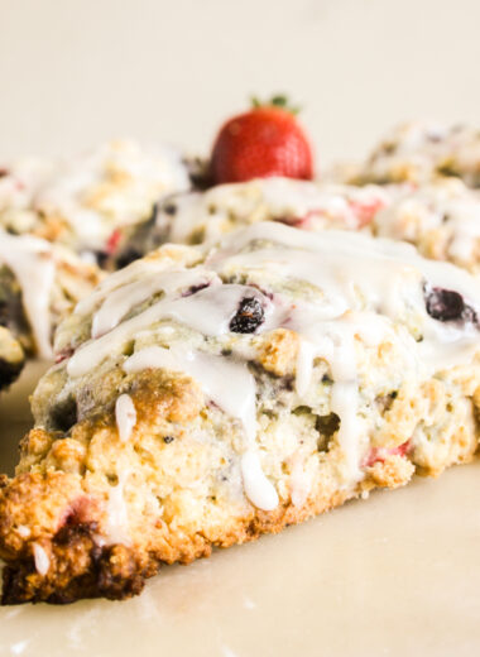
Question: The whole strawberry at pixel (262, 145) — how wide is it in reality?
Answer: 0.029 m

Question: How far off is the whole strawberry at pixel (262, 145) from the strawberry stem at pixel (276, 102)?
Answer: 0.026 m

